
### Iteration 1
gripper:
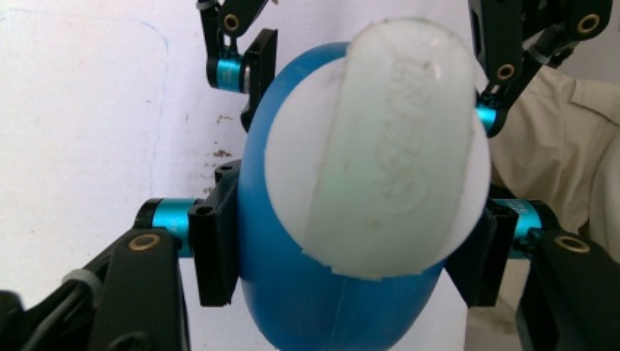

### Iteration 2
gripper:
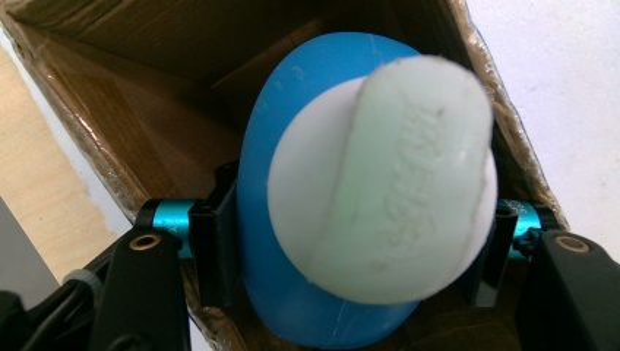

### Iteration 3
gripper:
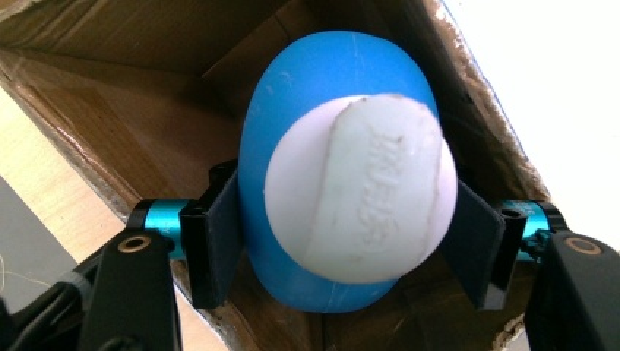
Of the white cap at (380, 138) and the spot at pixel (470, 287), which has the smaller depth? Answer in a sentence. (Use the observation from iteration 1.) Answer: Out of the white cap at (380, 138) and the spot at pixel (470, 287), closest to the camera is the white cap at (380, 138).
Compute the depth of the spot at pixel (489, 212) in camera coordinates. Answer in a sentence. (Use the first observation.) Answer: The spot at pixel (489, 212) is at a depth of 8.1 centimeters.
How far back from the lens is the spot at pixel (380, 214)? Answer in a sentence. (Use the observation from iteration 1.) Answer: In camera coordinates, the spot at pixel (380, 214) has a depth of 6.4 centimeters.
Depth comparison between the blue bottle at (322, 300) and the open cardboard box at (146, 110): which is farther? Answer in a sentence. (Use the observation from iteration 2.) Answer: Out of the blue bottle at (322, 300) and the open cardboard box at (146, 110), the one further from the camera is the open cardboard box.
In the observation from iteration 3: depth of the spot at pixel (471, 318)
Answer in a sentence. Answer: The spot at pixel (471, 318) is at a depth of 10.7 centimeters.
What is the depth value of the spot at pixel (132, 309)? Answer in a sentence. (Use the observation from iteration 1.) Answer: The camera is separated from the spot at pixel (132, 309) by 5.4 centimeters.
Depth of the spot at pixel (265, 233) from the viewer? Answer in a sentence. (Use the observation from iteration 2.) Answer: Seen from the camera, the spot at pixel (265, 233) lies at a depth of 8.2 centimeters.
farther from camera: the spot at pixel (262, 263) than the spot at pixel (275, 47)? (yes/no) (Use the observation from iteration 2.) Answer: No
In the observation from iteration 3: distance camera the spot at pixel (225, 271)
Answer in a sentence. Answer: The estimated depth of the spot at pixel (225, 271) from the camera is 8.0 centimeters.
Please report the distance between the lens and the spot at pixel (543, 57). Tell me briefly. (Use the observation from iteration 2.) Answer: The spot at pixel (543, 57) sits 23.2 centimeters from the camera.
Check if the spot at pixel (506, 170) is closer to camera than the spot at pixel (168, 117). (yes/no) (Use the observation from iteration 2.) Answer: Yes
